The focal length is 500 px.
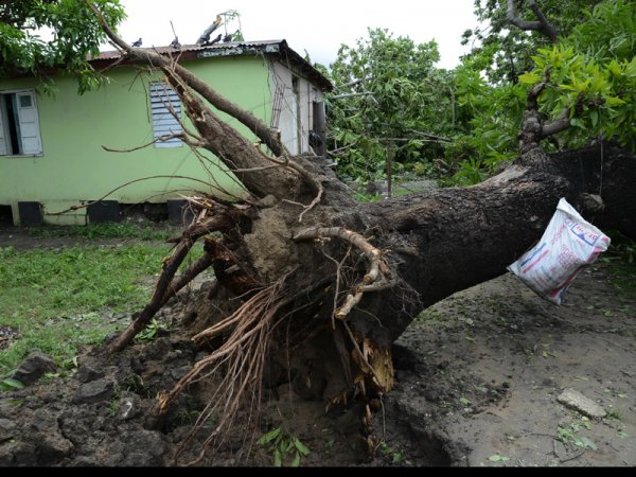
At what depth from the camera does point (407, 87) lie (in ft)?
30.9

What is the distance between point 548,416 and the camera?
2807mm

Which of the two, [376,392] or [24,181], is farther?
[24,181]

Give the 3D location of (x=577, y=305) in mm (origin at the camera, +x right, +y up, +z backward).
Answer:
(2334, -606, -4500)

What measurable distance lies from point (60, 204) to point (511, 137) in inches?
319

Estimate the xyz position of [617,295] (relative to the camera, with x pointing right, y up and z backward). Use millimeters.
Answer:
(2821, -534, -4707)

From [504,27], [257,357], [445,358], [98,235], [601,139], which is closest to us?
[257,357]

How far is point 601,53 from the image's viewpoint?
4.41m

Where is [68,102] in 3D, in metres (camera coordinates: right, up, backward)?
(-4.59, 2.50, -9.18)

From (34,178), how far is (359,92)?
8.08m

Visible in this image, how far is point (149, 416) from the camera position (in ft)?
9.06

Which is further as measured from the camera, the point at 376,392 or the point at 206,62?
the point at 206,62

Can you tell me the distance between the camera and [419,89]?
1155cm

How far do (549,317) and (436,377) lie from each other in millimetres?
1569

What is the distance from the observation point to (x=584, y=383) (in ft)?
10.3

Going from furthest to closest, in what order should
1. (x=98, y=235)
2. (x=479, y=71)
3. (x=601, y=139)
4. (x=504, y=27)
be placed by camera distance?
(x=504, y=27)
(x=98, y=235)
(x=479, y=71)
(x=601, y=139)

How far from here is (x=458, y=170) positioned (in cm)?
687

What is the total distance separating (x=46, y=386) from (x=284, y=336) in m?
1.51

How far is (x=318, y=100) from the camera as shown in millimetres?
11914

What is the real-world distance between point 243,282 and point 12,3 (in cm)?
709

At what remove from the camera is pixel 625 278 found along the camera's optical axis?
5.10m

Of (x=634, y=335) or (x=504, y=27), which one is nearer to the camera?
(x=634, y=335)

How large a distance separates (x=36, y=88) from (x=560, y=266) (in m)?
9.32
